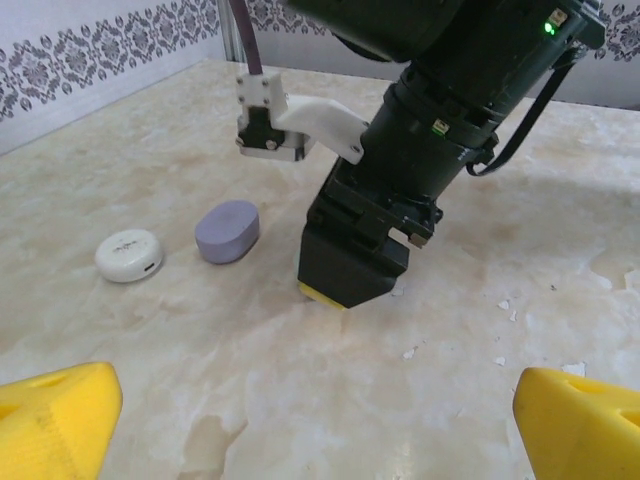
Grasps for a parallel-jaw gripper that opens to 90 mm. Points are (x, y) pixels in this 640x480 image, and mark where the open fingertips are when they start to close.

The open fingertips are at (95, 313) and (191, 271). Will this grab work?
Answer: No

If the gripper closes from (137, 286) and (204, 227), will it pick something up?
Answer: No

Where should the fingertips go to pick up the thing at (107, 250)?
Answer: [[85, 280], [175, 245]]

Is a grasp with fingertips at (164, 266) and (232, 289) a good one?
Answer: No

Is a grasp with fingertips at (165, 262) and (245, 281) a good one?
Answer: No

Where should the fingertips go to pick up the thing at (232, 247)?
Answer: [[182, 250], [272, 222]]

